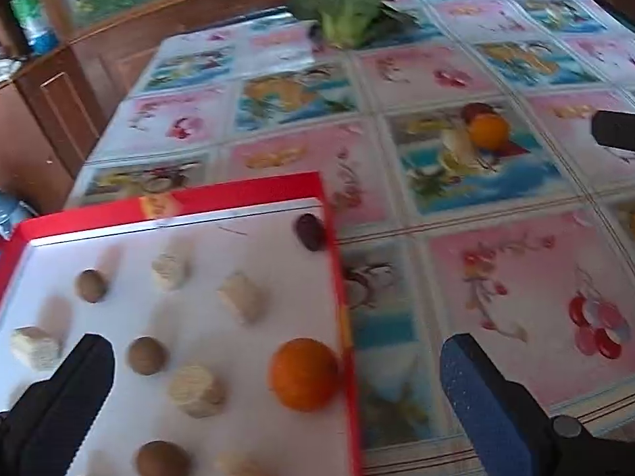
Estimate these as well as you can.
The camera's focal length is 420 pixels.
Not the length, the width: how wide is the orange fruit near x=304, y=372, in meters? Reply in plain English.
The real width of the orange fruit near x=304, y=372 is roughly 0.032 m.
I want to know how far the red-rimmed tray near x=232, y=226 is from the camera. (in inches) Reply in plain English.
From the lens, the red-rimmed tray near x=232, y=226 is about 11.5 in away.
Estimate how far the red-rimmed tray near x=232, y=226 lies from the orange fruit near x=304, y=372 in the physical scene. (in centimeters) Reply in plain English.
The vector from the orange fruit near x=304, y=372 to the red-rimmed tray near x=232, y=226 has a length of 14.0 cm.
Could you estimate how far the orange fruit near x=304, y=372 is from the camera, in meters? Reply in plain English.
In this image, the depth of the orange fruit near x=304, y=372 is roughly 0.174 m.
